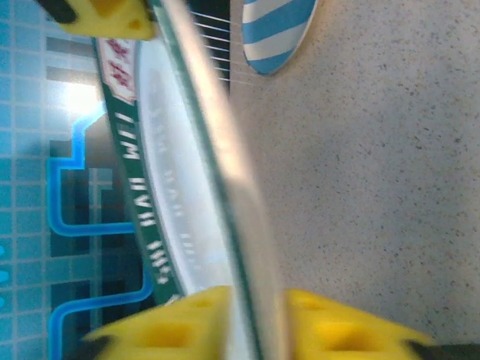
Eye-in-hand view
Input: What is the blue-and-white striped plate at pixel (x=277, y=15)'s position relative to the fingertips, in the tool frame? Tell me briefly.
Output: 1.0 inches to the right, 3.3 inches up and 17.2 inches forward, gripper frame.
